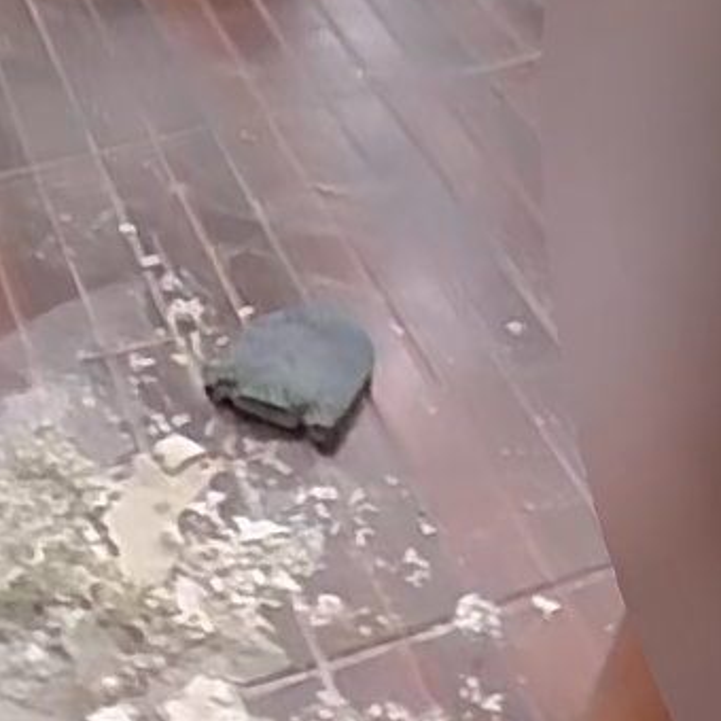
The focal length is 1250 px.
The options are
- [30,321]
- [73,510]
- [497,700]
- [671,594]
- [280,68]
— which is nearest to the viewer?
[671,594]

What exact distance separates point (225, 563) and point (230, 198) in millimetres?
285

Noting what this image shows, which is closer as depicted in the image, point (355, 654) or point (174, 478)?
point (355, 654)

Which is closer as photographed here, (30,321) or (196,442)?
(196,442)

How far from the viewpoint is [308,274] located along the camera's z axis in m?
0.74

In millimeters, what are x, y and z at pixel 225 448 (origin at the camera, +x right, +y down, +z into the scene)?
(-70, 45, 642)

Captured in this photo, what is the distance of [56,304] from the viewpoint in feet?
2.41

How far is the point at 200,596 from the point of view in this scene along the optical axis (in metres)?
0.58

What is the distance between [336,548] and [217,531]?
5.9cm

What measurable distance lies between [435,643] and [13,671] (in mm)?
190

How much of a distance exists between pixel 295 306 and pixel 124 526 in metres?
0.17

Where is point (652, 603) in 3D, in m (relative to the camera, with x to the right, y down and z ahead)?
(0.101, 0.084, 0.440)

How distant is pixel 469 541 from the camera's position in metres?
0.61

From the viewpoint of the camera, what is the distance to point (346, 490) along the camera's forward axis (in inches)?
24.73

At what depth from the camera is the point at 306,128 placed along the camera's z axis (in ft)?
2.82

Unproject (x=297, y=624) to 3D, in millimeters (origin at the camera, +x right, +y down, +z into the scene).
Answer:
(-29, 122, 574)

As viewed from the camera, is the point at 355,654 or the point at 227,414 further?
the point at 227,414

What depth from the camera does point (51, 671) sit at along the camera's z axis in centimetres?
54.5

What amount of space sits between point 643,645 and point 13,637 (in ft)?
0.92

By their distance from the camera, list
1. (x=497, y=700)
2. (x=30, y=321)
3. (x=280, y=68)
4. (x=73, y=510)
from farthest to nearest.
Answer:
(x=280, y=68) > (x=30, y=321) > (x=73, y=510) > (x=497, y=700)

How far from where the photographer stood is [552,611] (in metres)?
0.59

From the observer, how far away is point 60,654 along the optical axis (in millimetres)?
549

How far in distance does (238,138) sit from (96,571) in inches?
14.06
